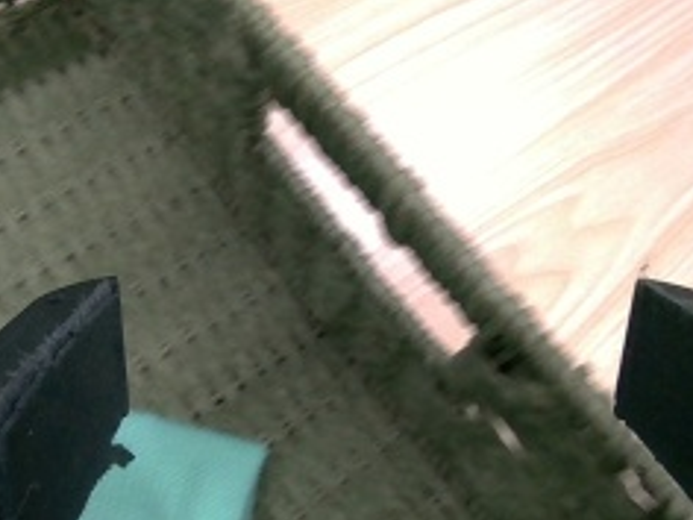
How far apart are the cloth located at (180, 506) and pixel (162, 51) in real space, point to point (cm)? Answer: 14.4 cm
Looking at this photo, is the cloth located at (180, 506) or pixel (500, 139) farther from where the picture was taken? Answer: pixel (500, 139)
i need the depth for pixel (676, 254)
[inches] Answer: 10.8 in
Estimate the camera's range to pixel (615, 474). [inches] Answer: 4.8 in
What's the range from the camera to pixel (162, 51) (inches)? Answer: 8.2 in
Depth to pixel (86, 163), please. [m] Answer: 0.248 m
